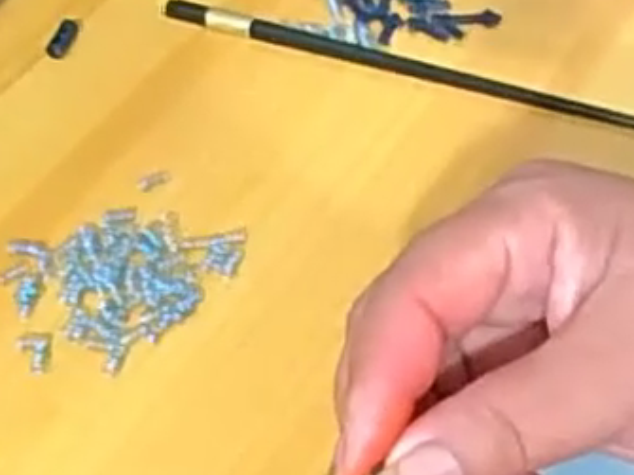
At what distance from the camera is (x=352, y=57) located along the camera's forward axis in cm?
48.2

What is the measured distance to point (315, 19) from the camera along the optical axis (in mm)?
499

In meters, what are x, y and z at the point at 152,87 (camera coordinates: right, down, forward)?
(-0.068, -0.062, 0.475)

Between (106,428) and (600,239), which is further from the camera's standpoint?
(106,428)

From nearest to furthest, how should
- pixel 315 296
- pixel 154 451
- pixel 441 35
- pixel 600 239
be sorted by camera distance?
pixel 600 239
pixel 154 451
pixel 315 296
pixel 441 35

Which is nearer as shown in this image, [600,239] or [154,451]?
[600,239]

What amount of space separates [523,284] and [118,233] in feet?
0.66

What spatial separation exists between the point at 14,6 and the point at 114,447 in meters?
0.22

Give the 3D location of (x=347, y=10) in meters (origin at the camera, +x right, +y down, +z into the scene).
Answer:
(0.013, -0.098, 0.500)

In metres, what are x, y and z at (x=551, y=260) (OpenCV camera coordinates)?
(0.051, 0.005, 0.252)

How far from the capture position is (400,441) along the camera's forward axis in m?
0.24

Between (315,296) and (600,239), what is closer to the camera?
(600,239)

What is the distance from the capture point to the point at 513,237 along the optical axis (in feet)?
0.82

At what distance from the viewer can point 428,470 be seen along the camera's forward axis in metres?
0.24

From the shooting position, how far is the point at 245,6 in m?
0.50

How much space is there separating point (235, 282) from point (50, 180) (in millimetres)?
91

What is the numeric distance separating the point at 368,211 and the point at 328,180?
0.02 meters

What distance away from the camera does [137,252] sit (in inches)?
16.24

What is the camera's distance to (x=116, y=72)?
0.48 metres

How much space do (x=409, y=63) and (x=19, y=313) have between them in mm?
192

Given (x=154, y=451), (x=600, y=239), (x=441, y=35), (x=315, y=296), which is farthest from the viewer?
(x=441, y=35)

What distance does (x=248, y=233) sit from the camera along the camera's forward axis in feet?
1.38
